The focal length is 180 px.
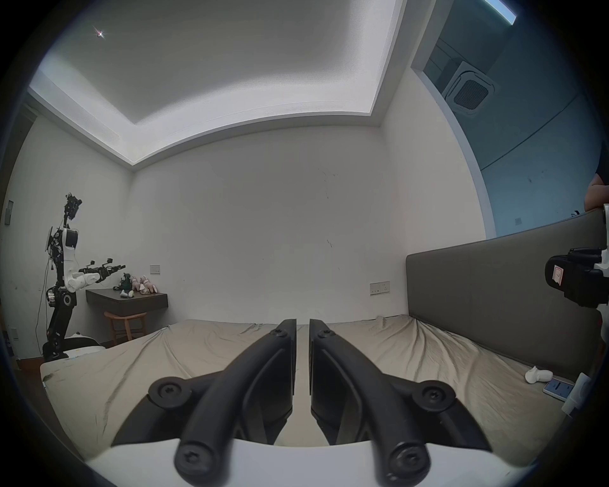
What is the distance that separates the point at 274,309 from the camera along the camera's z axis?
140.3 centimetres

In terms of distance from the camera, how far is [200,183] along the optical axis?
159.2 centimetres

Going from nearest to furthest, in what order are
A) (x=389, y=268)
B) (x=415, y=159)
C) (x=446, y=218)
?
1. (x=446, y=218)
2. (x=415, y=159)
3. (x=389, y=268)

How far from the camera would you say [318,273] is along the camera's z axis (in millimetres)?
1427

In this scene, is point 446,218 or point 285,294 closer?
point 446,218

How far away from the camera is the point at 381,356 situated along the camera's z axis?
0.725 m

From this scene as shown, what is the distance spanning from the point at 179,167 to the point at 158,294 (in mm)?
1427

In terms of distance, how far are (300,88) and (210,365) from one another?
2.170 meters

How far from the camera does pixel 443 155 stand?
79.8 centimetres

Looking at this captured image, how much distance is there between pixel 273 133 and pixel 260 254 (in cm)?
124.6

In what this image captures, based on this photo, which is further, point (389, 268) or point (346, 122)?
point (346, 122)

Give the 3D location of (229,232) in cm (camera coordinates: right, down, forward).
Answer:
(-66.5, -10.0, 150.4)

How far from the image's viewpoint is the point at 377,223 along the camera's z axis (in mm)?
1457

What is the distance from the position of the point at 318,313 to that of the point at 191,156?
2.133 m

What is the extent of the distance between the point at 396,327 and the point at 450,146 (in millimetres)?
1220

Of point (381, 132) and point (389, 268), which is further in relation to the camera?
point (381, 132)

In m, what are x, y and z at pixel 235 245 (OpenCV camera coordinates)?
(-0.595, 0.014, 1.486)

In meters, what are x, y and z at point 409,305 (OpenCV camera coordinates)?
(0.873, 0.515, 1.288)

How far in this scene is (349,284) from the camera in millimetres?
1405

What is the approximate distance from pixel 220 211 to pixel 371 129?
1.766 meters

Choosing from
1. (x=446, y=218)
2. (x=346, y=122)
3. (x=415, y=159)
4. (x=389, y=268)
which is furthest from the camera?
(x=346, y=122)

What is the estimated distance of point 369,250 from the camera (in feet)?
4.694

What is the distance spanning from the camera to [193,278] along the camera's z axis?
146.4 centimetres
